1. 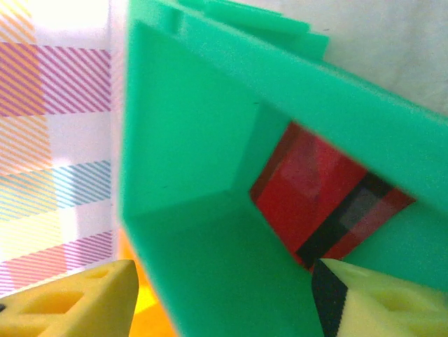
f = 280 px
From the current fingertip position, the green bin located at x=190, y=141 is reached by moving 1.7 cm left, 2.4 cm up and 6.3 cm forward.
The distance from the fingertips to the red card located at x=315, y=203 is 6.2 cm.
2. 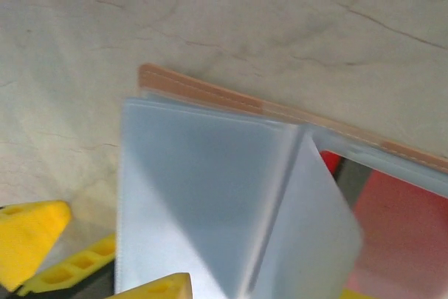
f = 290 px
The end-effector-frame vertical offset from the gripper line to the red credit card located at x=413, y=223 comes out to 1.7 cm up.
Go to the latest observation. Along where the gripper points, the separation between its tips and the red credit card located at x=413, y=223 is 1.1 cm.
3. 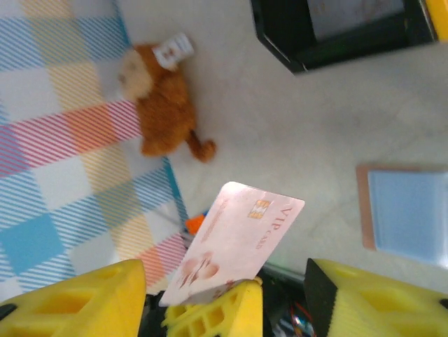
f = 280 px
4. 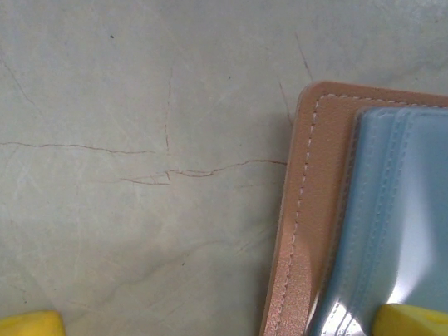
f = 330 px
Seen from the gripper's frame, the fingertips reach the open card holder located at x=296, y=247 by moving 2.0 cm right, 2.4 cm up and 0.2 cm forward.
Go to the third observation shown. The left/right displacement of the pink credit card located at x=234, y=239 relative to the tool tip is 0.6 cm right.
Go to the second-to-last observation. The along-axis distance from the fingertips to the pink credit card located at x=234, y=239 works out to 4.5 cm.
